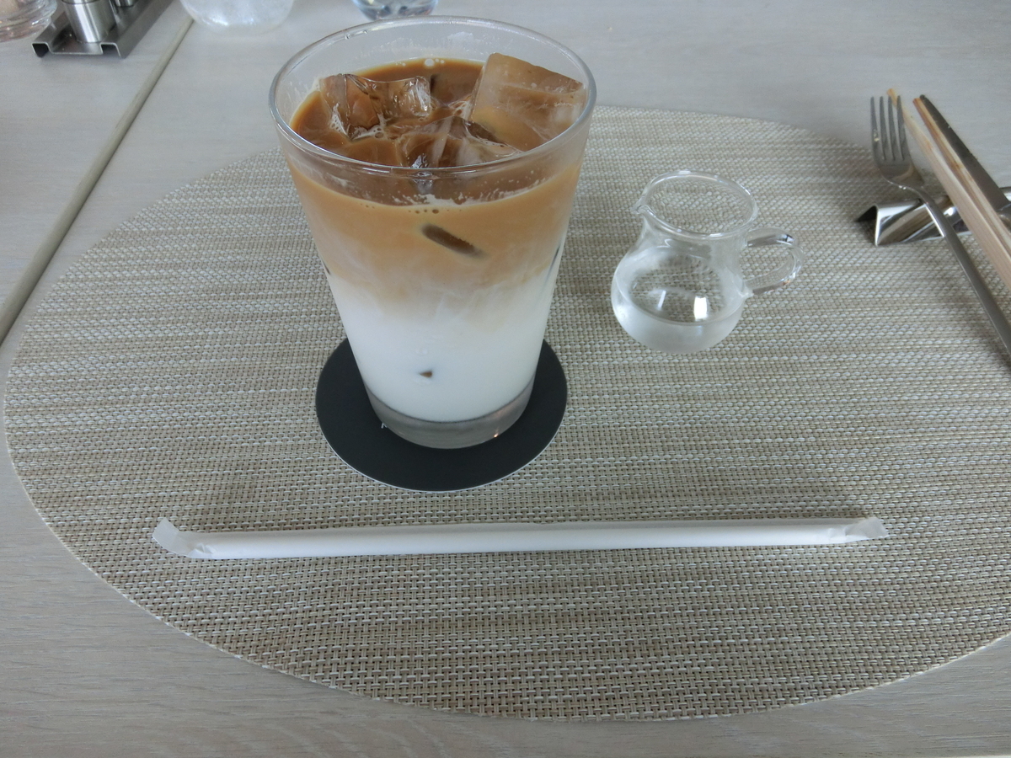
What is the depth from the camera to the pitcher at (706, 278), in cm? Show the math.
Opposite edges: (623, 327), (753, 199)
Real size parallel to the image plane ≈ 7.1 cm
Apparent size = √((753 - 623)² + (327 - 199)²) = 182 px
Focal length ≈ 730 px
Distance = focal length × real size / apparent size = 730 × 7.1 / 182 = 28.5 cm
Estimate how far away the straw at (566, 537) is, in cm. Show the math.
Opposite edges: (155, 542), (888, 533)
Real size parallel to the image plane ≈ 24.0 cm
Apparent size = √((888 - 155)² + (542 - 533)²) = 733 px
Distance = focal length × real size / apparent size = 730 × 24.0 / 733 = 23.9 cm
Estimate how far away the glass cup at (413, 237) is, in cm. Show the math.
Opposite edges: (434, 16), (434, 448)
Real size parallel to the image plane ≈ 14.1 cm
Apparent size = 448 - 16 = 432 px
Distance = focal length × real size / apparent size = 730 × 14.1 / 432 = 23.8 cm
